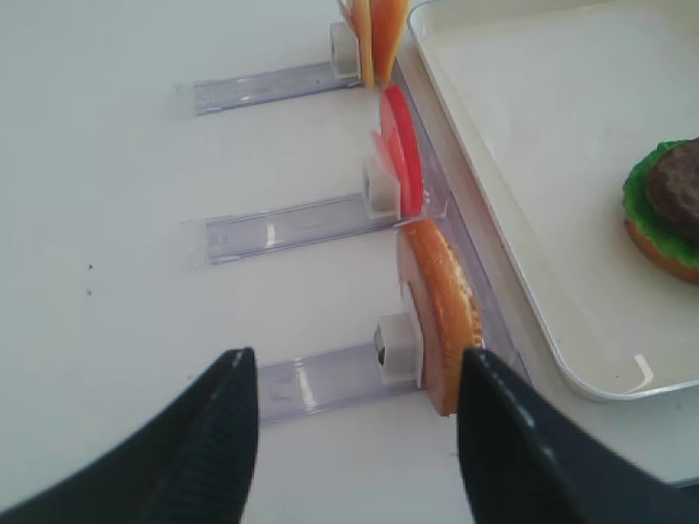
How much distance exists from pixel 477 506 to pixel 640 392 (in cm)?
23.6

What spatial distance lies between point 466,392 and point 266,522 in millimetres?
222

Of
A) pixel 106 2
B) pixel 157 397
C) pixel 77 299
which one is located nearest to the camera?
pixel 157 397

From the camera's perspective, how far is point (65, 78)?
50.4 cm

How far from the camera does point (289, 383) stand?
1.101 ft

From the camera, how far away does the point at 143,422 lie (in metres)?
0.327

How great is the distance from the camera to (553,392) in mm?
323

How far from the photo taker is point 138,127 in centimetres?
46.4

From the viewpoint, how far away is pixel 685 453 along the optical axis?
30.5 cm

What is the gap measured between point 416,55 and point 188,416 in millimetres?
453

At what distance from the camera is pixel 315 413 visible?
326 millimetres

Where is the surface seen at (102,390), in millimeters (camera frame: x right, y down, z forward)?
(-140, 72, 340)

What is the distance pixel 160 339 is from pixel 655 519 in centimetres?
32.6

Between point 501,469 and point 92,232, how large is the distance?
375 millimetres

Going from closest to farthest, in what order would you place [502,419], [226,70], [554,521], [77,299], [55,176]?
[554,521] < [502,419] < [77,299] < [55,176] < [226,70]

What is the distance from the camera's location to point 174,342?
13.95 inches

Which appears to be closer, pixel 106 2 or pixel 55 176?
pixel 55 176

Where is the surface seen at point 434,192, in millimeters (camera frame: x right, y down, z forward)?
(59, -48, 406)

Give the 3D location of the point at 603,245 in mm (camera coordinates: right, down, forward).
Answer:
(162, -11, 375)

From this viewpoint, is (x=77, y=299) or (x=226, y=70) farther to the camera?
(x=226, y=70)

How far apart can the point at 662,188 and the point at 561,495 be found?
324mm

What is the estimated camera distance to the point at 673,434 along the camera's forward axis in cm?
31.0

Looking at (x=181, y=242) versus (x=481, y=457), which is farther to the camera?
(x=181, y=242)
